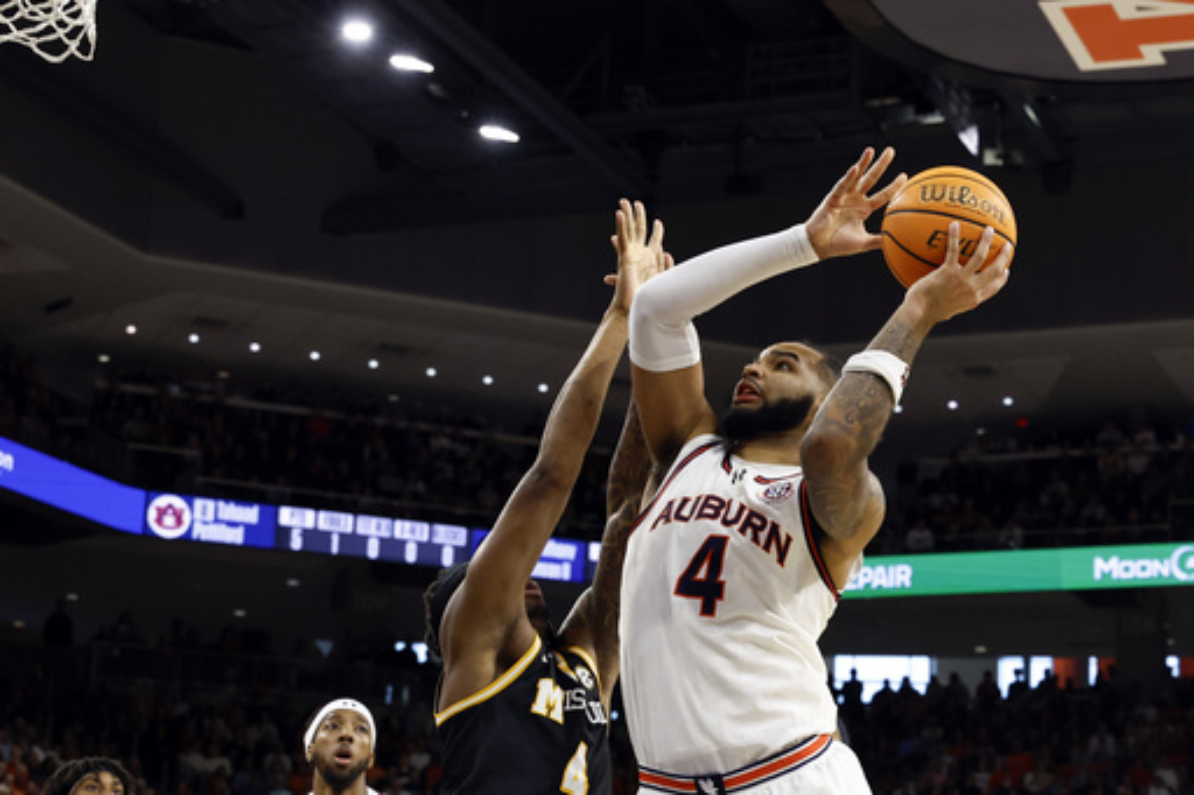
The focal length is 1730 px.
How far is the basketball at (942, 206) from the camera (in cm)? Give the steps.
Opposite edges: (881, 247), (1012, 208)
True size ≈ 32.5 cm
Apparent size = √((1012 - 881)² + (247 - 208)²) = 137 px
Depth = focal length × true size / apparent size = 1730 × 32.5 / 137 = 410.4 cm
